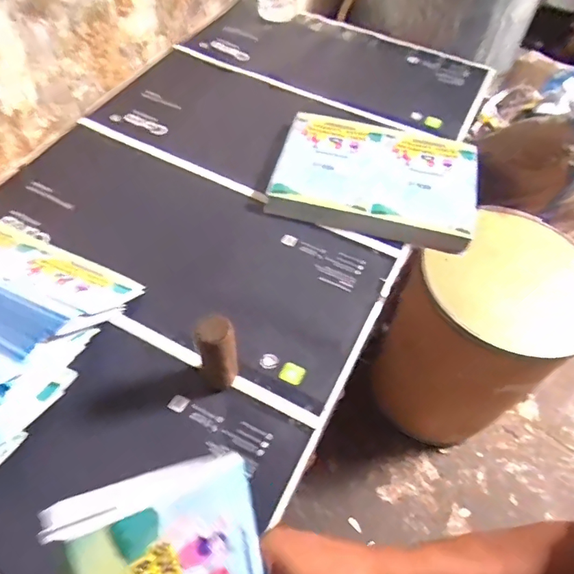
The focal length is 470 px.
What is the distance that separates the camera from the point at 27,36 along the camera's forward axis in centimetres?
70.0

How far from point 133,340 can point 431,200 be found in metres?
0.48

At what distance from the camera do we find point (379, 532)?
118.8 cm

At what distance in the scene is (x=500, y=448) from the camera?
50.63 inches

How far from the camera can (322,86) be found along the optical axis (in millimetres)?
1112

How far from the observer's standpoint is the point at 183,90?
857 mm

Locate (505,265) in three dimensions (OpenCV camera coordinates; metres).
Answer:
(0.497, -0.049, 1.068)

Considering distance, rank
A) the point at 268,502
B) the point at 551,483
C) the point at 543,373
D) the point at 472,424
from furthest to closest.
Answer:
the point at 551,483 > the point at 472,424 > the point at 543,373 > the point at 268,502

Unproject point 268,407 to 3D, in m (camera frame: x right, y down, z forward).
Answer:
(-0.022, 0.141, 0.548)

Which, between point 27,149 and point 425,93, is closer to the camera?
point 27,149

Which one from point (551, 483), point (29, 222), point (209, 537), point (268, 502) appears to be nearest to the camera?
point (209, 537)

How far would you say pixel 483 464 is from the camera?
1269 millimetres

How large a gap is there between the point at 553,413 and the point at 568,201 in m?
0.62

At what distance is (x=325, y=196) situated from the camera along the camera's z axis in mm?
790

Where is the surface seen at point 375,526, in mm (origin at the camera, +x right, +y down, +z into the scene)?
(226, 610, 1196)

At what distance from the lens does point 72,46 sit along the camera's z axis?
2.525 feet

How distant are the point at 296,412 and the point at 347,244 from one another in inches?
10.51

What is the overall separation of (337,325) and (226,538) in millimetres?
369

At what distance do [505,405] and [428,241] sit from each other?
0.53 m

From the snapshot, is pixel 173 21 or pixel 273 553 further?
pixel 173 21

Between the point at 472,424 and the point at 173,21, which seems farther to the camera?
the point at 472,424

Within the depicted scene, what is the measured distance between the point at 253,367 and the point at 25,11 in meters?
0.61

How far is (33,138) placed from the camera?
771mm
